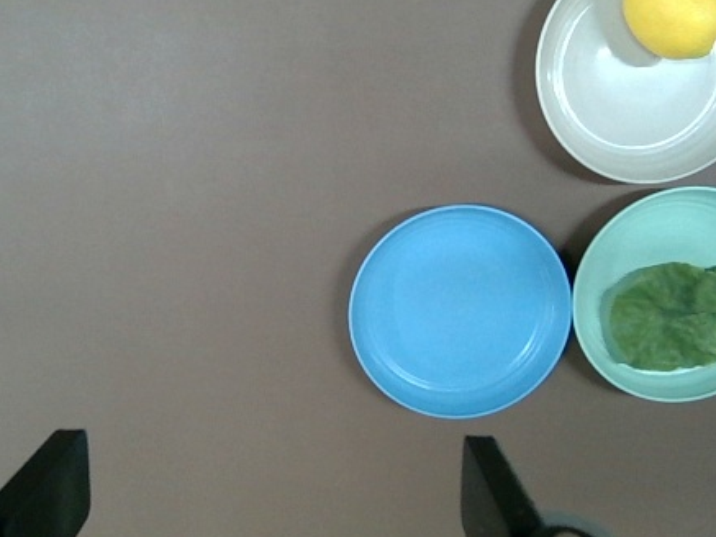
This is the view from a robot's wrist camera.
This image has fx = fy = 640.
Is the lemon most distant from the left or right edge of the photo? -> left
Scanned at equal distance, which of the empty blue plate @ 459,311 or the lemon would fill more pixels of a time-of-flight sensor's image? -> the empty blue plate
